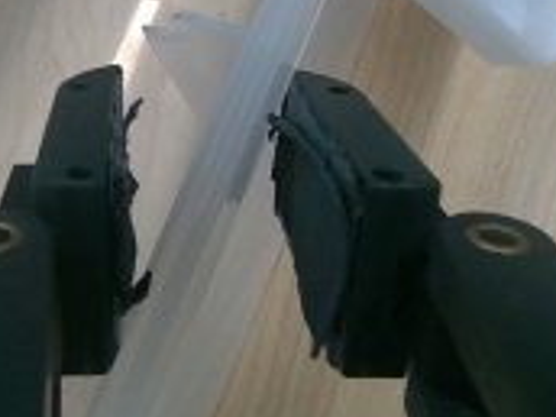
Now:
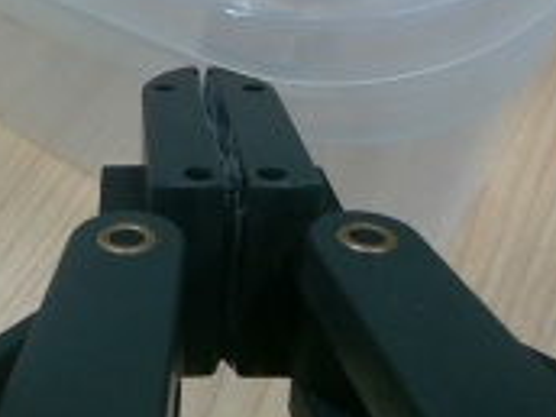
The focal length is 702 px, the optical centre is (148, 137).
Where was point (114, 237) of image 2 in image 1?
on the gripper
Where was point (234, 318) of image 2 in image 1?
on the gripper
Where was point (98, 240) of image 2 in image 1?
on the gripper
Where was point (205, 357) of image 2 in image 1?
on the gripper
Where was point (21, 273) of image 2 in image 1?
out of view
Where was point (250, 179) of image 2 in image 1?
on the gripper
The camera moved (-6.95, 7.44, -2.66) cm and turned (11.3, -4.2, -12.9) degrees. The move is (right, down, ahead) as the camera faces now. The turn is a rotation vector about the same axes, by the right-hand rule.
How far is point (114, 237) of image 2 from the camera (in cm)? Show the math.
Same point in image 1: it moves with the camera, so can't triangulate
Estimated depth ~ 8.0 cm
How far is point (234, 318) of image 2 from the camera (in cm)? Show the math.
Same point in image 1: it moves with the camera, so can't triangulate
Estimated depth ~ 8.9 cm
